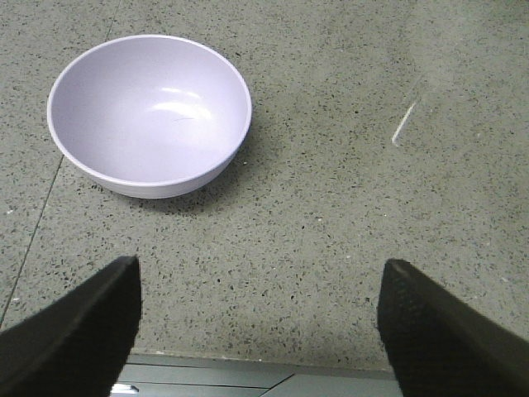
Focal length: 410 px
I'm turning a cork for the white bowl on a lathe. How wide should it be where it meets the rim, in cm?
13 centimeters.
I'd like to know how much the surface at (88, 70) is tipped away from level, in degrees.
65 deg.
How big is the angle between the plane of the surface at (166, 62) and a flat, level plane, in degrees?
63 deg.
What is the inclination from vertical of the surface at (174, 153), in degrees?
86 deg.
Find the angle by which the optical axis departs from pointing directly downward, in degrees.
30 deg.
